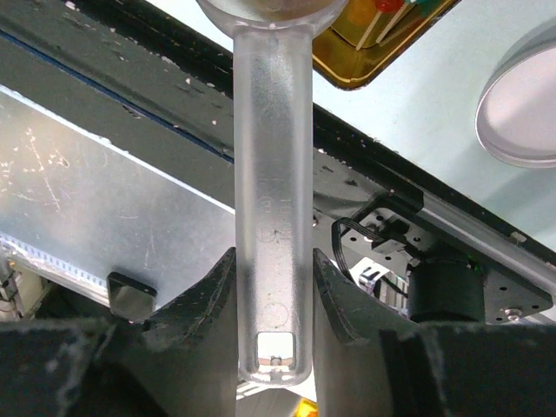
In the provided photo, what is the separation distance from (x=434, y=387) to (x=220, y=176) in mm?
328

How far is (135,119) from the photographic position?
0.325 metres

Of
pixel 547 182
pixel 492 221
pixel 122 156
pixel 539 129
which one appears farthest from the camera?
pixel 122 156

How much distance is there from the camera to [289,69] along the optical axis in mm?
113

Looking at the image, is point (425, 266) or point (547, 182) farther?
point (425, 266)

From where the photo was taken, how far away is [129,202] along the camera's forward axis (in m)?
0.426

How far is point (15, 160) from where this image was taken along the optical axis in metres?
0.429

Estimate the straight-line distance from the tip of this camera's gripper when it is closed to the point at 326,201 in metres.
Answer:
0.196

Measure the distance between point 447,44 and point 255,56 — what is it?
0.522 ft

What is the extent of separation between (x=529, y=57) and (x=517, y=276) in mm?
216

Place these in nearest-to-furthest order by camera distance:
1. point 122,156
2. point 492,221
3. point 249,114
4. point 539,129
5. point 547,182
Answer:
1. point 249,114
2. point 539,129
3. point 547,182
4. point 492,221
5. point 122,156

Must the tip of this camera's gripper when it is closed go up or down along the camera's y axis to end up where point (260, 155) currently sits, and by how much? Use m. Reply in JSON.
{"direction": "up", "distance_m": 0.034}

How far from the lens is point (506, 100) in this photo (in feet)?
0.756

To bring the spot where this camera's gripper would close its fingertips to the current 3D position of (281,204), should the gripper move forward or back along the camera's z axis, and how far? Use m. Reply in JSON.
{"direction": "back", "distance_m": 0.035}

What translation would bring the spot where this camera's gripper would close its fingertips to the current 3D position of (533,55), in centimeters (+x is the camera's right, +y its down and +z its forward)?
(14.1, -10.2, 5.3)

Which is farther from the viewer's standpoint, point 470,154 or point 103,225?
point 103,225

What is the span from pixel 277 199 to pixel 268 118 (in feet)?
0.080

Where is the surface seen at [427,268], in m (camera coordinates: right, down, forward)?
(0.133, 0.054, 0.333)

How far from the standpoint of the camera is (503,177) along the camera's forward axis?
10.80 inches

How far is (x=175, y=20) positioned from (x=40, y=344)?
10.70 inches

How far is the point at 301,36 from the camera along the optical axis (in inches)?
4.49

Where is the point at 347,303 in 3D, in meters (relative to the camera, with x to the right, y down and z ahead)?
(0.016, 0.022, 0.088)

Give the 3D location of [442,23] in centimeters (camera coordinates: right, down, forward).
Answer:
(9.4, -10.6, 21.2)

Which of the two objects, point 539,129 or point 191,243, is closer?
point 539,129

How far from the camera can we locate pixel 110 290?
23.73 inches

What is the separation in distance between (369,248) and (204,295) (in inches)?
11.30

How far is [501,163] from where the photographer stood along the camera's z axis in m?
0.266
